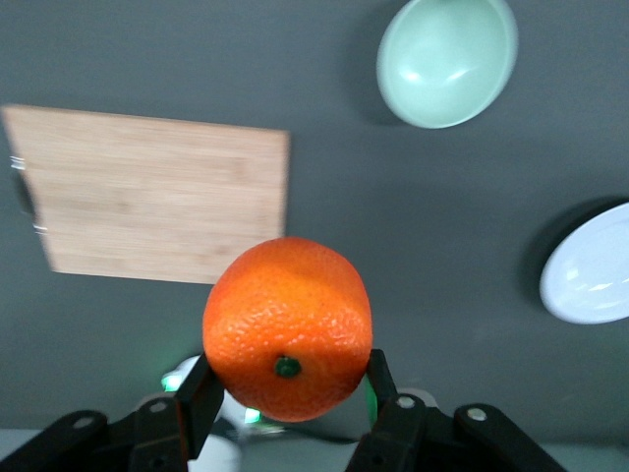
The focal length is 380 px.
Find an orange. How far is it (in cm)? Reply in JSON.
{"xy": [287, 317], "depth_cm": 13.0}
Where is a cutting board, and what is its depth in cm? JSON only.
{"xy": [141, 197], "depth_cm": 50.1}
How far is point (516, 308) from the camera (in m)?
0.629
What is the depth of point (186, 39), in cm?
41.9
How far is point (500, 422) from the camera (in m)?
0.103
